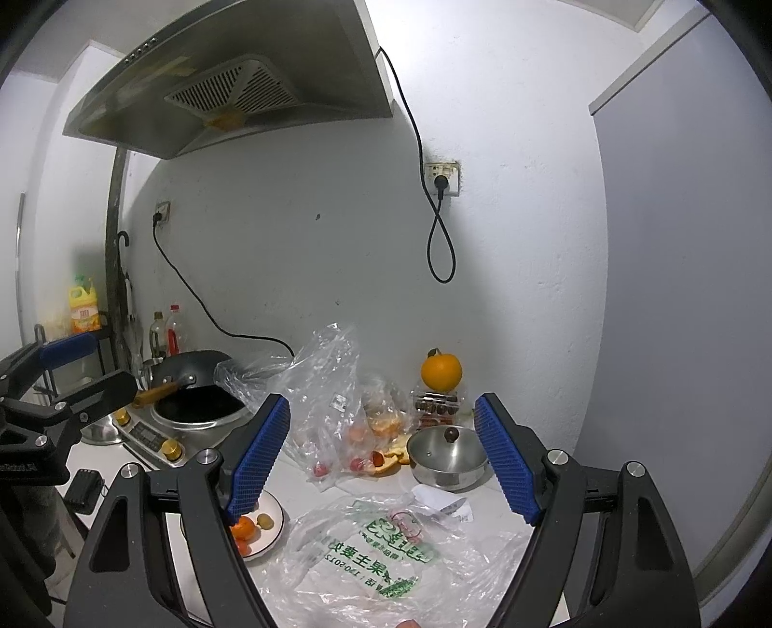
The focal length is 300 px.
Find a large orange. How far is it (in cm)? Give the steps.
Pixel: (441, 371)
Edges: (423, 361), (459, 382)
Span in the image = sqrt((459 - 423)^2 + (382 - 361)^2) = 42 px
True span: about 9.6 cm
Distance = focal length * true span / span in the image = 300 * 9.6 / 42 = 68.6 cm
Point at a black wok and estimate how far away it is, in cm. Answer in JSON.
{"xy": [198, 391], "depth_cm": 60.1}
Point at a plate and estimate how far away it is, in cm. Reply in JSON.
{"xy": [272, 531], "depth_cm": 34.9}
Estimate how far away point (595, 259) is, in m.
0.660
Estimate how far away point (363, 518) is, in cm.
39.5
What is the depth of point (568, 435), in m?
0.739
